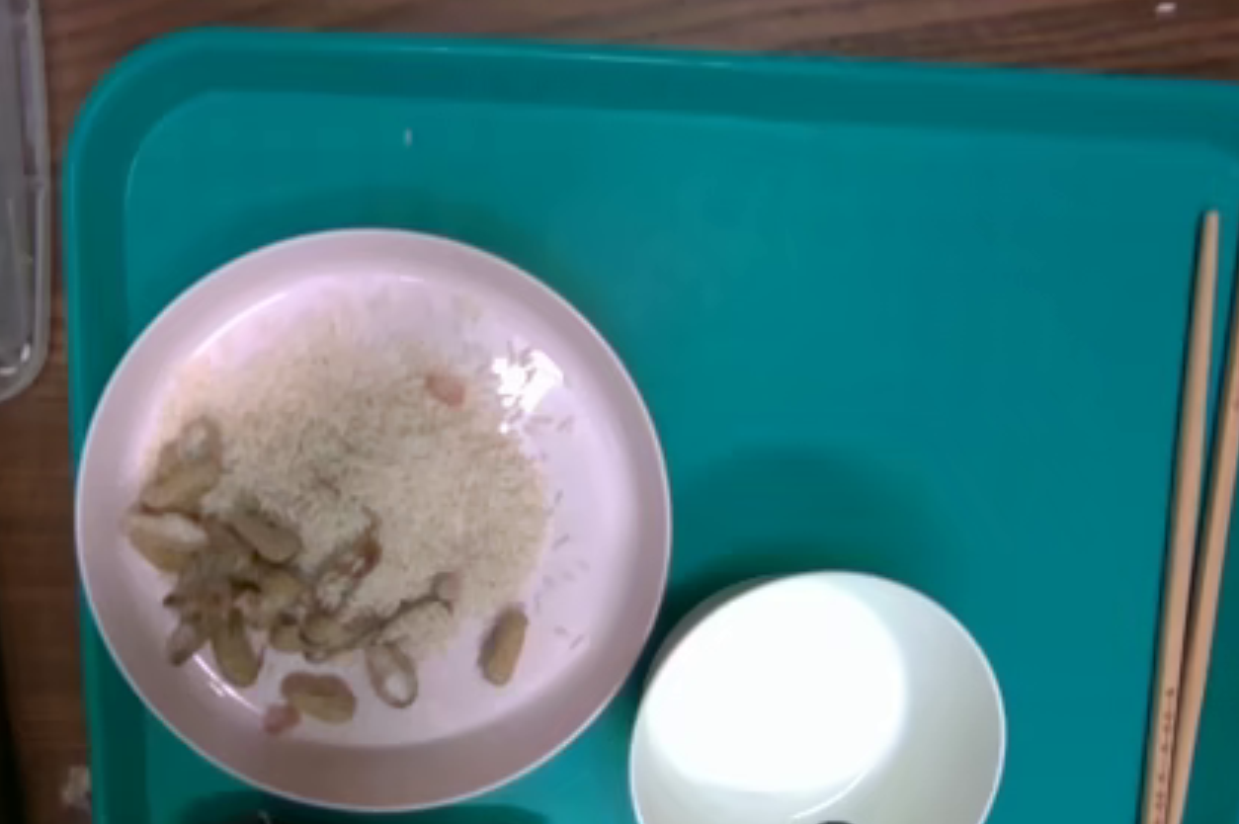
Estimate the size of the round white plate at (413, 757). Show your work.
True size ~ 18.5 cm
Opposite edges: (78, 521), (668, 521)
Apparent size = 668 - 78 = 590 px
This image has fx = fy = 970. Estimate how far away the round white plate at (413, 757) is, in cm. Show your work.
Distance = focal length * true size / apparent size = 970 * 18.5 / 590 = 30.4 cm
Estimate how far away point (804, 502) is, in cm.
33.2
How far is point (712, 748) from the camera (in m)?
0.337
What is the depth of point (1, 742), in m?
0.318
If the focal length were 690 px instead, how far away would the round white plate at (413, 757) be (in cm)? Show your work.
Distance = focal length * true size / apparent size = 690 * 18.5 / 590 = 21.6 cm
